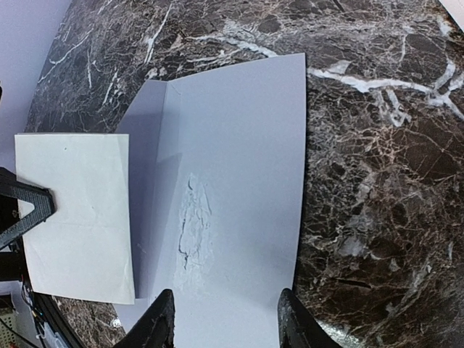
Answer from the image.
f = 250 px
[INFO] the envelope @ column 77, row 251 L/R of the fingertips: Left
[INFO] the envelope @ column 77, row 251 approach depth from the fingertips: 51 millimeters
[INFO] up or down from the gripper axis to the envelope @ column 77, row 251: Down
